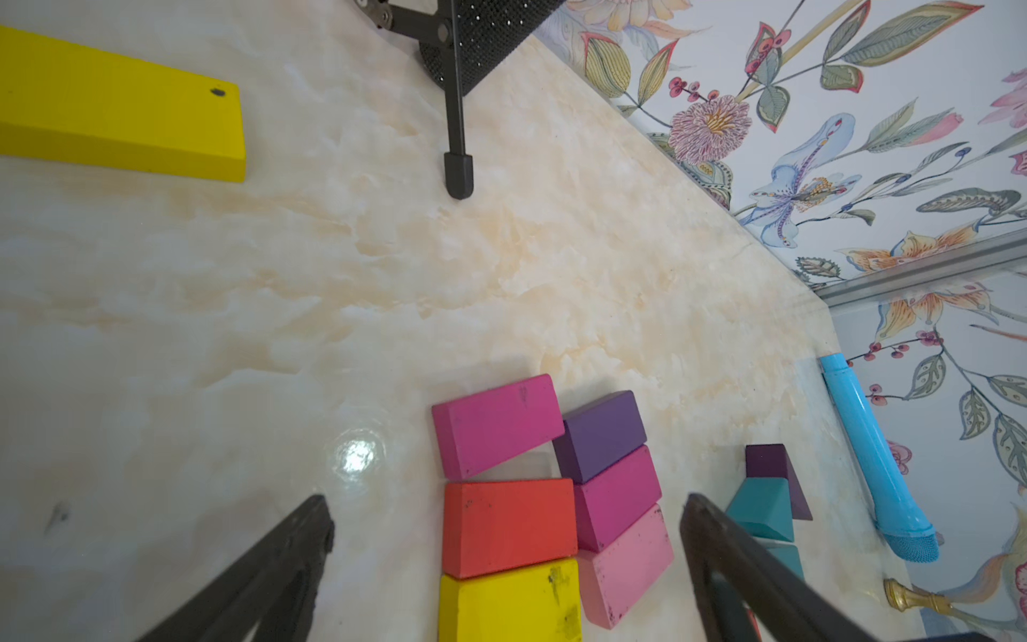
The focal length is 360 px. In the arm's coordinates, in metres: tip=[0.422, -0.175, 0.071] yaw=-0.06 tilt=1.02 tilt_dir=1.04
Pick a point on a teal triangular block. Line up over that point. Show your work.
Teal triangular block: at (760, 515)
Going straight down, the gripper lands at: (416, 503)
Offset right in the image: about 0.240 m
Offset up in the image: about -0.016 m
Image right, in the arm's axes = (cos(yaw), sin(yaw)) = (cos(-0.06), sin(-0.06)) = (0.998, -0.060)
Image up, in the arm's axes = (-sin(yaw), cos(yaw)) = (0.060, 0.998)
Move = offset right * image right + offset up * image up = 0.240 * (0.998, -0.060) + (-0.016) * (0.060, 0.998) = (0.239, -0.030) m
Goal = tip + move = (0.422, -0.175) + (0.239, -0.030) = (0.661, -0.205) m
Length of the move = sqrt(0.239^2 + (-0.030)^2) = 0.241 m
Lined up before moving (within 0.02 m)? 0.241 >= 0.02, so no
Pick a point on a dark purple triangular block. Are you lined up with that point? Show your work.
Dark purple triangular block: at (772, 465)
Going straight down, the gripper lands at: (416, 503)
Offset right in the image: about 0.288 m
Offset up in the image: about 0.014 m
Image right, in the arm's axes = (cos(yaw), sin(yaw)) = (cos(-0.06), sin(-0.06)) = (0.998, -0.060)
Image up, in the arm's axes = (-sin(yaw), cos(yaw)) = (0.060, 0.998)
Move = offset right * image right + offset up * image up = 0.288 * (0.998, -0.060) + 0.014 * (0.060, 0.998) = (0.288, -0.003) m
Goal = tip + move = (0.422, -0.175) + (0.288, -0.003) = (0.710, -0.178) m
Length of the move = sqrt(0.288^2 + (-0.003)^2) = 0.288 m
Lined up (within 0.02 m)? 0.288 >= 0.02, so no
